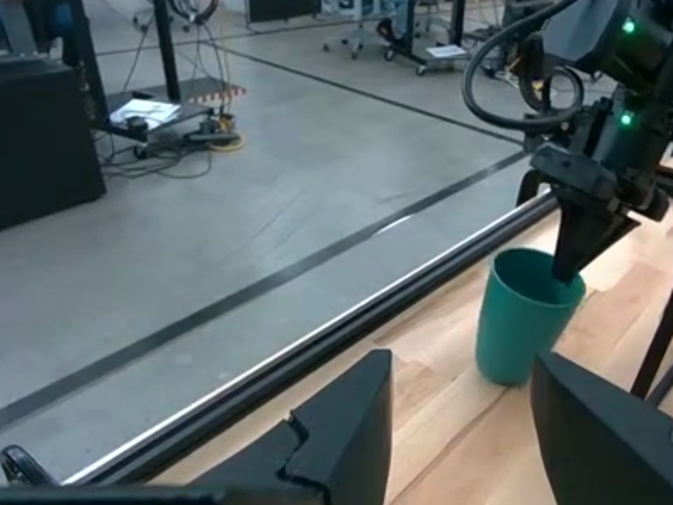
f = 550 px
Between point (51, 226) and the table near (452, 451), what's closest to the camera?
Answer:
table near (452, 451)
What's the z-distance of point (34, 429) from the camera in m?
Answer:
1.52
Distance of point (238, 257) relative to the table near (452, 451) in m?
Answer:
1.86
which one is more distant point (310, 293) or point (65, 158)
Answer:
point (65, 158)
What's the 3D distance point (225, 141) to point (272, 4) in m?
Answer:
3.10
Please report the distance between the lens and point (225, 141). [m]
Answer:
3.20
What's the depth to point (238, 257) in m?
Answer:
2.20
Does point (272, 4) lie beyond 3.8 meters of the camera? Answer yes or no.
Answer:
yes
